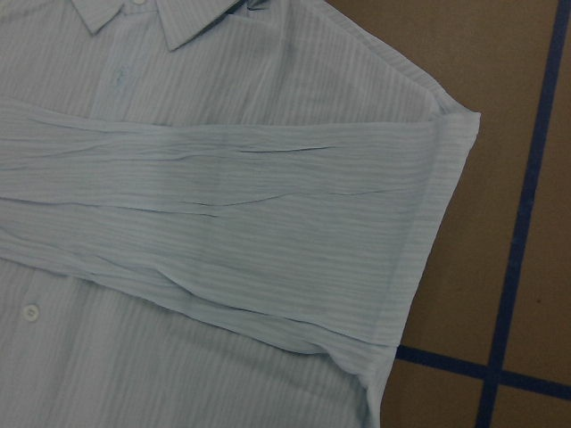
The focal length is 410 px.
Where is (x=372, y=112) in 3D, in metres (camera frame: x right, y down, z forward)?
(0.064, -0.075, 0.308)

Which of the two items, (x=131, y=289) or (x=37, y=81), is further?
(x=37, y=81)

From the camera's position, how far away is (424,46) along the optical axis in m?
0.315

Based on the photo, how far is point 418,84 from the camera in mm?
308

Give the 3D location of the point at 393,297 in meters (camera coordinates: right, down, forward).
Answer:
(0.073, 0.058, 0.282)

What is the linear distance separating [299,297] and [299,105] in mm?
143

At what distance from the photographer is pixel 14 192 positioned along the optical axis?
0.314m

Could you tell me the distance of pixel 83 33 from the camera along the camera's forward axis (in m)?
0.329

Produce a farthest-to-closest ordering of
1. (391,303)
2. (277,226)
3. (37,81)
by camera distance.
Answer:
(37,81) > (277,226) > (391,303)

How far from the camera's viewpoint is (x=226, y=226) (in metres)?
0.303

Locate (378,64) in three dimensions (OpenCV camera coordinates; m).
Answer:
(0.070, -0.112, 0.312)

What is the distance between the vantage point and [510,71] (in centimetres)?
30.9

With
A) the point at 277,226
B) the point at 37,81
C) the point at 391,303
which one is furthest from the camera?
the point at 37,81

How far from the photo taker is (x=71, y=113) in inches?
12.64

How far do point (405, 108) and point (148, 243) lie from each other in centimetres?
21.5

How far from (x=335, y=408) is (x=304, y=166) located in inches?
6.79

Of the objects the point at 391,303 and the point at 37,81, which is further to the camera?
the point at 37,81

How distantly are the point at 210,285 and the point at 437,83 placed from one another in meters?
0.225

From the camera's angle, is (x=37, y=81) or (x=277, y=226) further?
(x=37, y=81)

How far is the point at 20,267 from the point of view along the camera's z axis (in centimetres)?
30.6

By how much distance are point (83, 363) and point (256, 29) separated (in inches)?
10.94

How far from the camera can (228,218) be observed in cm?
30.4

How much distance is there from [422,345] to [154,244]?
20.5 cm
